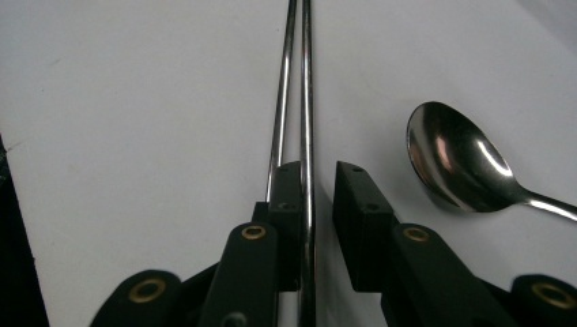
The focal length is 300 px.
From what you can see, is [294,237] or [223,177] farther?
[223,177]

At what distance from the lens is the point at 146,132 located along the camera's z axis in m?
0.12

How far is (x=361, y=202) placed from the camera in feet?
0.23

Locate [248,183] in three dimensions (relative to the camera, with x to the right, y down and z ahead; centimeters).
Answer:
(-1.5, 0.8, 11.5)

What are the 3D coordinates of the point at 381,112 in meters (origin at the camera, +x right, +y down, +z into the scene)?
(0.039, -0.021, 0.122)

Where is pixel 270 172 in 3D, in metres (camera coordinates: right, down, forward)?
(-0.007, 0.003, 0.115)

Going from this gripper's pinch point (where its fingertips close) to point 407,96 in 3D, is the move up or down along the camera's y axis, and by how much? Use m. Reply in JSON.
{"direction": "up", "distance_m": 0.035}

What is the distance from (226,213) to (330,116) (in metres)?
0.06

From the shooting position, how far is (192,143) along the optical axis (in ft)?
0.40

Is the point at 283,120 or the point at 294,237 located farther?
the point at 283,120

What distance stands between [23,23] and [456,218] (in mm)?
220

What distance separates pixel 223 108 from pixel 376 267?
89mm

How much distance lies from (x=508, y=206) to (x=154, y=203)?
0.13m

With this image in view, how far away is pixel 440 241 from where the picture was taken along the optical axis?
2.47 inches

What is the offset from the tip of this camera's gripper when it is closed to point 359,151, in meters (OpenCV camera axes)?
(0.019, -0.011, 0.004)

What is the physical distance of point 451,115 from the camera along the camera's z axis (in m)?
0.09

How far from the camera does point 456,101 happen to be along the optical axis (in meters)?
0.12

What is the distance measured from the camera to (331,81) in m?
0.13

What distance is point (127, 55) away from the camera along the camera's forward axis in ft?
0.46

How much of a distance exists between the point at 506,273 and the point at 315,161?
7.5 centimetres

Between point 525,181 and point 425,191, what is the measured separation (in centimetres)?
3.8

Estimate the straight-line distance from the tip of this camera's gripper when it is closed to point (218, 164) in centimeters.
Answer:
3.8

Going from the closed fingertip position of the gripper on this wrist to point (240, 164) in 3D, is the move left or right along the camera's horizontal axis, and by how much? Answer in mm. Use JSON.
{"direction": "left", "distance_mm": 28}

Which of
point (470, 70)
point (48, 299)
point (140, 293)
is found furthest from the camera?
point (470, 70)

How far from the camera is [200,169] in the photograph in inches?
4.64

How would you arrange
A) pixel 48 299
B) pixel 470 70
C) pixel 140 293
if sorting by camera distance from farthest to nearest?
pixel 470 70 > pixel 48 299 > pixel 140 293
